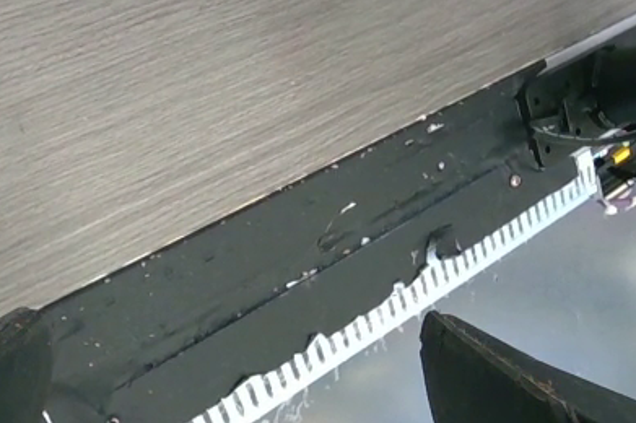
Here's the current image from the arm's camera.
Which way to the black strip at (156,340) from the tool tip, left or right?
left
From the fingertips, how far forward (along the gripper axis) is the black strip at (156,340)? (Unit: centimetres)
about 11.6 centimetres
